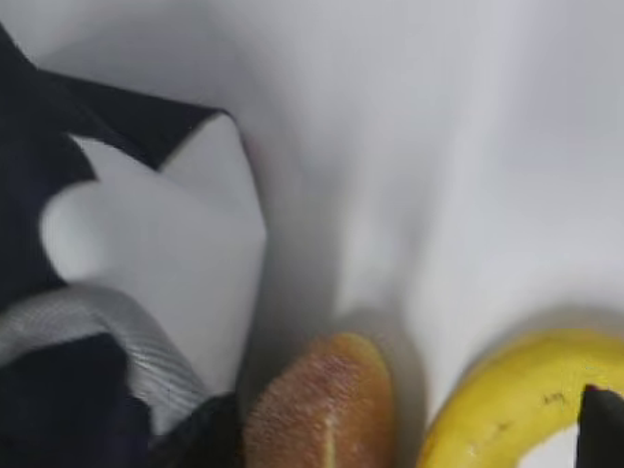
If you edit the photo so the bread @ (320, 427) and the banana @ (522, 397) trade places, would the banana @ (522, 397) then be on the right or left of the bread @ (320, 427)?
Answer:
left
A speaker who always confuses left and right asks for 'the right one' of the bread @ (320, 427) and the banana @ (522, 397) in this picture. Which do they actually want, the bread @ (320, 427) or the banana @ (522, 397)?
Answer:
the bread
